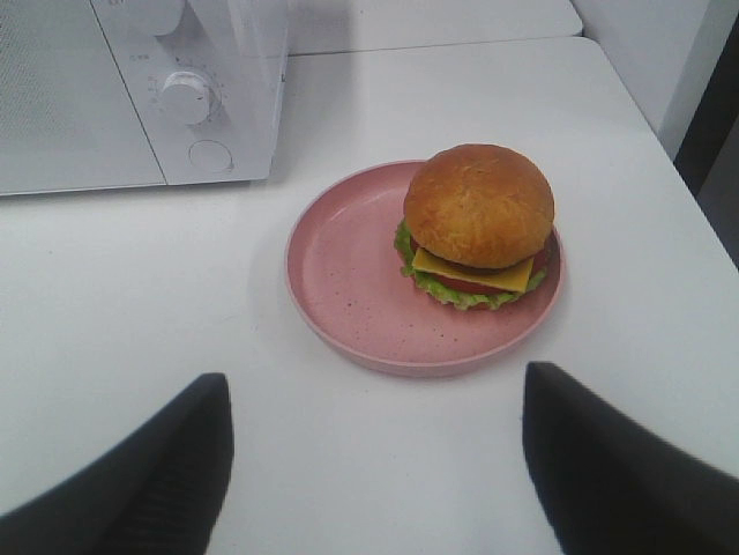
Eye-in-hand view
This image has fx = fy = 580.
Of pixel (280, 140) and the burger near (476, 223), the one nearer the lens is the burger near (476, 223).
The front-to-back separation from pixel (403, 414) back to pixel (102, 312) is 2.5 inches.
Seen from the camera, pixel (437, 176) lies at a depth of 15.6 inches.
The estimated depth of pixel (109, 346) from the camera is 17.0 inches.
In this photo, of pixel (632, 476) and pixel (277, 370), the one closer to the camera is pixel (632, 476).
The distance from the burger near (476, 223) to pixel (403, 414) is 5.4 inches.
